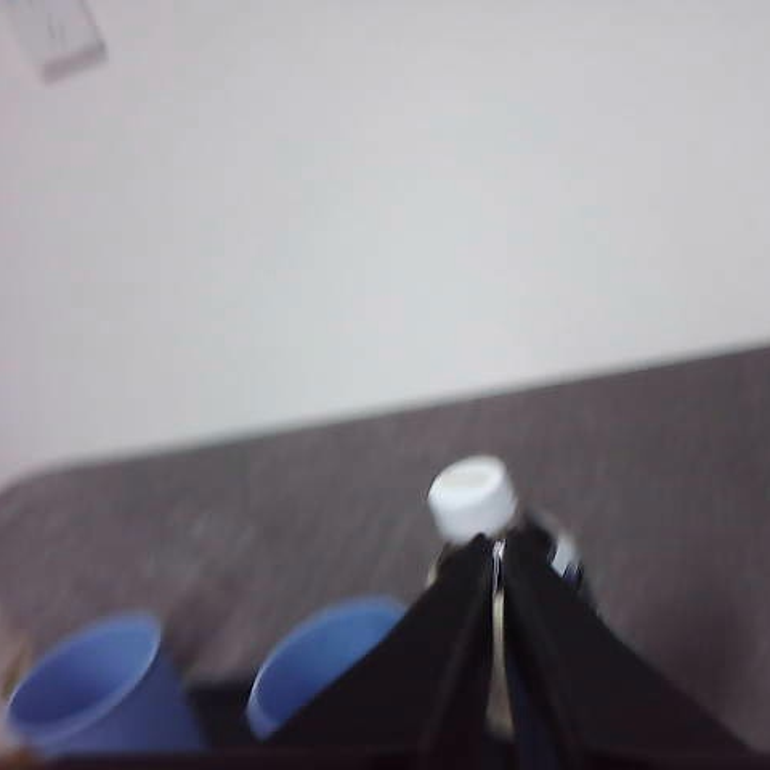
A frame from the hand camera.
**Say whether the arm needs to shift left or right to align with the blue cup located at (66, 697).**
Left, as far as I can tell.

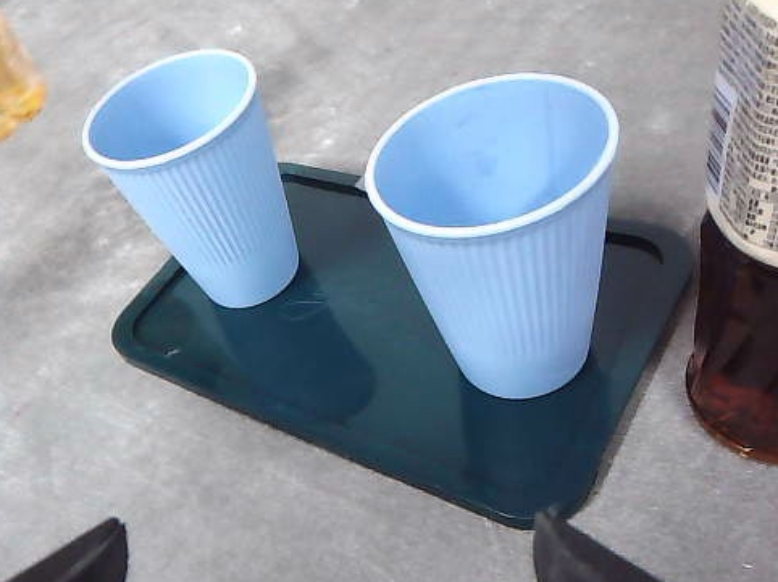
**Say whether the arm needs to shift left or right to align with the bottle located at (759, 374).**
Right, as far as I can tell.

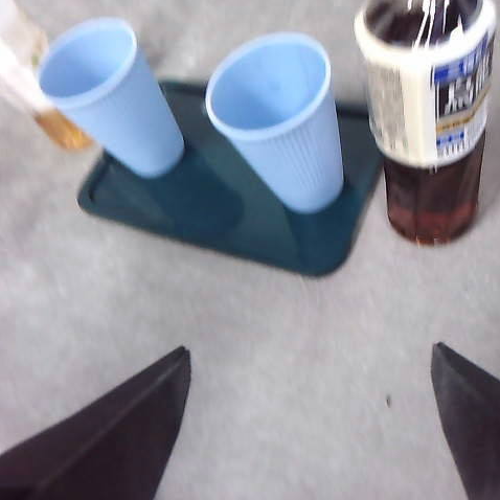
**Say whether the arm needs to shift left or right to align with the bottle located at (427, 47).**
Right, as far as I can tell.

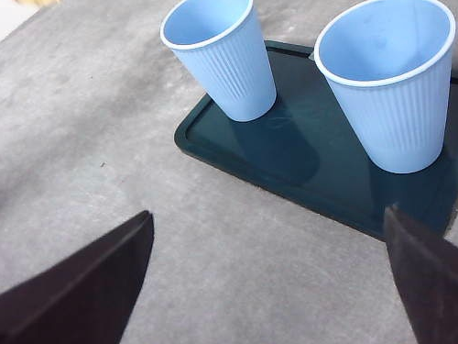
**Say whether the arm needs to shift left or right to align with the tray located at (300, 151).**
Right, as far as I can tell.

